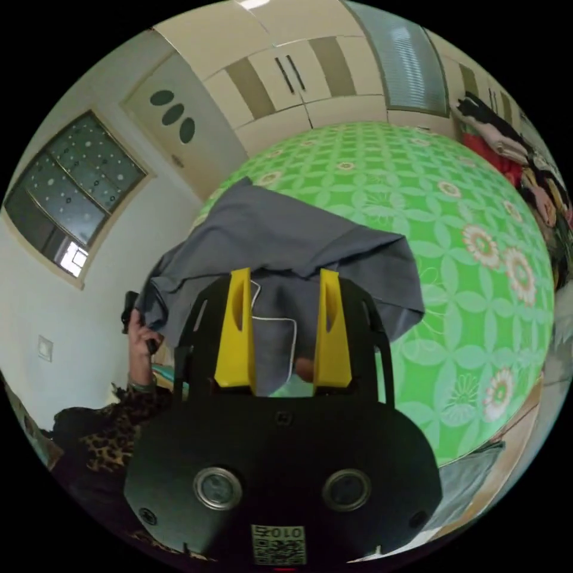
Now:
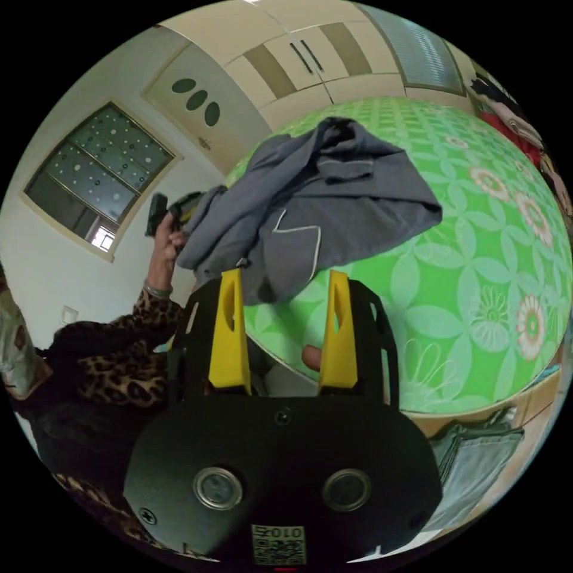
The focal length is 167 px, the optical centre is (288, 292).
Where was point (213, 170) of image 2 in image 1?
[186, 190]
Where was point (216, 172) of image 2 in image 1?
[188, 192]
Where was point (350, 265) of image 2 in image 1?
hidden
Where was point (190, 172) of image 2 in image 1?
[162, 192]
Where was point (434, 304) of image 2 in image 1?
[414, 400]
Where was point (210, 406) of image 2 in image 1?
on the gripper
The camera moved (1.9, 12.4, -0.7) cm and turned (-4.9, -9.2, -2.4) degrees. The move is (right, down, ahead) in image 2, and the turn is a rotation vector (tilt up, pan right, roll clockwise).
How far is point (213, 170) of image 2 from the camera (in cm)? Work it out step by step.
In image 1: (186, 190)
Lens distortion: too large to triangulate
Estimated depth ≈ 193.1 cm
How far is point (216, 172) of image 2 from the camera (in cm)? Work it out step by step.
In image 1: (188, 192)
Lens distortion: too large to triangulate
Estimated depth ≈ 197.0 cm
